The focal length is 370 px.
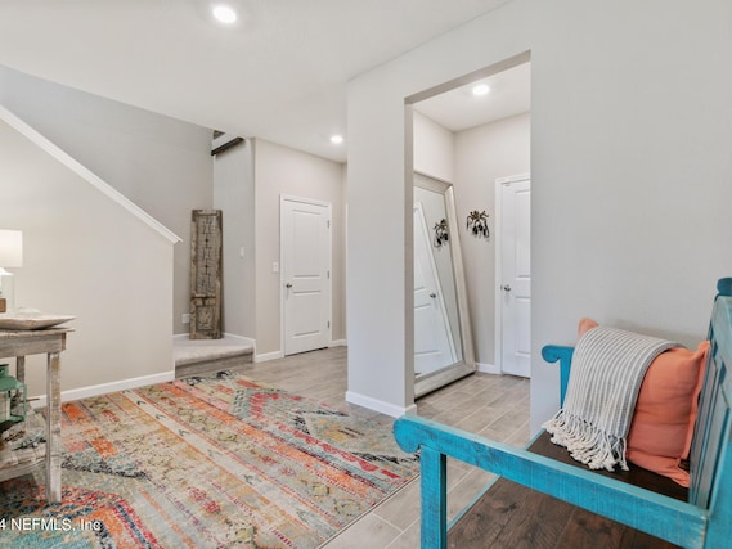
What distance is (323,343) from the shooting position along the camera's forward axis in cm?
531

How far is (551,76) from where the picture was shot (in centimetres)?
195

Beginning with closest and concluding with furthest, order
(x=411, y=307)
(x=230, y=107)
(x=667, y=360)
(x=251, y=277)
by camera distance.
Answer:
(x=667, y=360) → (x=411, y=307) → (x=230, y=107) → (x=251, y=277)

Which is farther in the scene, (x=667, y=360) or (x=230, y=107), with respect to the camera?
(x=230, y=107)

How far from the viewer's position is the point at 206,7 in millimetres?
2275

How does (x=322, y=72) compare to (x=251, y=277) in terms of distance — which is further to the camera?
(x=251, y=277)

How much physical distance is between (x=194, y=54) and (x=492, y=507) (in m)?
3.30

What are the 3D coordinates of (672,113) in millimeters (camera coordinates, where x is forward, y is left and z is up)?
(1605, -1331, 699)

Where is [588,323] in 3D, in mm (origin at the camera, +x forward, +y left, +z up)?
(1655, -995, -218)

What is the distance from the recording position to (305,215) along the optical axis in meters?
5.12

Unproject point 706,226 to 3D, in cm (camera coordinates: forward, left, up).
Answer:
(153, -141, 20)

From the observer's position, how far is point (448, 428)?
2.61 feet

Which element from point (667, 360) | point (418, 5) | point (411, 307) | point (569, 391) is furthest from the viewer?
point (411, 307)

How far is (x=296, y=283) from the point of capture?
16.4ft

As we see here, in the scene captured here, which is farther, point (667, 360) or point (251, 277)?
point (251, 277)

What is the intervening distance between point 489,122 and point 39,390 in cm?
479

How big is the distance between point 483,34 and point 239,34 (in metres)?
1.60

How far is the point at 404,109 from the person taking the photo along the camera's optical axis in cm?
273

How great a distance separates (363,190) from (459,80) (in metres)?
1.05

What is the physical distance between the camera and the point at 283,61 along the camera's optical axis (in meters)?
2.84

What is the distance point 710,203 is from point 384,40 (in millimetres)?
2126

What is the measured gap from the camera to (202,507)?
1.78 metres

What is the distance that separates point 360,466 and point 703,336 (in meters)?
1.77
